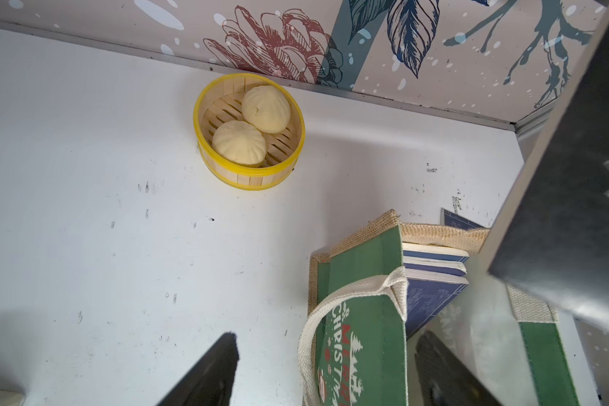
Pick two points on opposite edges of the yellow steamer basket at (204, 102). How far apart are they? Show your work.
Physical size: about 16.3 cm
Edges: (197, 142), (303, 120)
Size in pixels = sqrt((303 - 197)^2 + (142 - 120)^2) = 108 px
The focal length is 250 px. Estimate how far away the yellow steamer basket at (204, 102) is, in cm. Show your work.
Depth = focal length * physical size / size in pixels = 250 * 16.3 / 108 = 37.7 cm
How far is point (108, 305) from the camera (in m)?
0.30
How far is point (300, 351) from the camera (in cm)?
25.9
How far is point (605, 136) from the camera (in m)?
0.13
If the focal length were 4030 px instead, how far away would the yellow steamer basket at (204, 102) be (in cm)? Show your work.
Depth = focal length * physical size / size in pixels = 4030 * 16.3 / 108 = 608.2 cm
